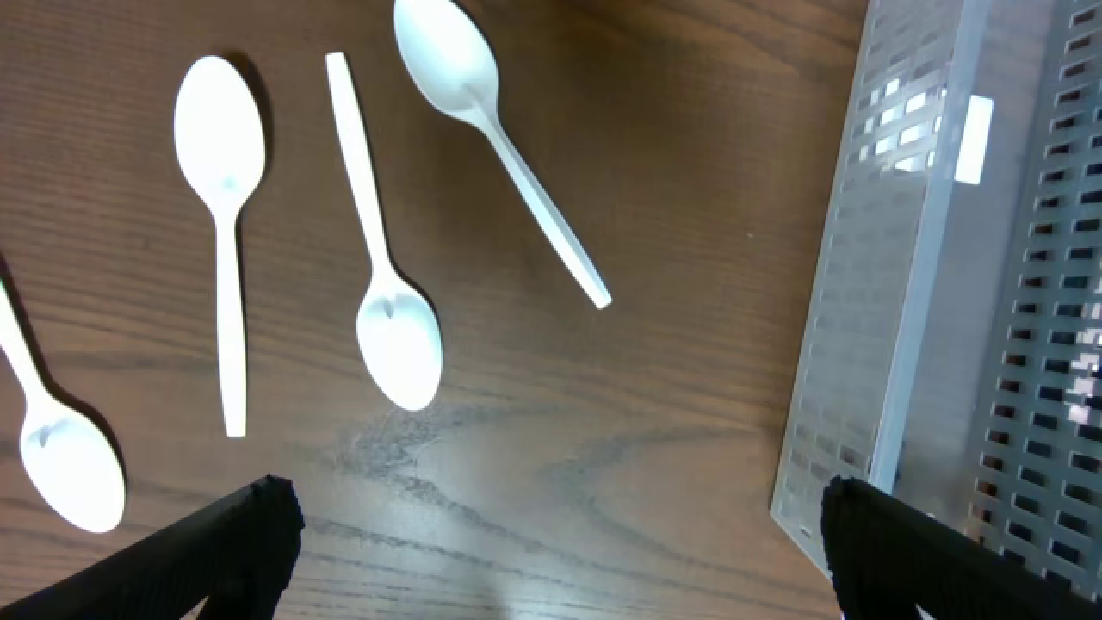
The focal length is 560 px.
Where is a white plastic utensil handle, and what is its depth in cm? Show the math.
Location: (231, 316)
Opposite edges: (229, 217), (233, 436)
Size in pixels = sqrt((233 - 229)**2 + (436 - 217)**2) = 219 px
True size ~ 10.1 cm
Depth = focal length * true size / size in pixels = 560 * 10.1 / 219 = 25.8 cm
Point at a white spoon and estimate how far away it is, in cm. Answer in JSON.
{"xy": [441, 43], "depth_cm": 25.6}
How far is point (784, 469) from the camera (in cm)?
28.5
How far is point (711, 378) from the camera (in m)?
0.284
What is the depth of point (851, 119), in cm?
27.9
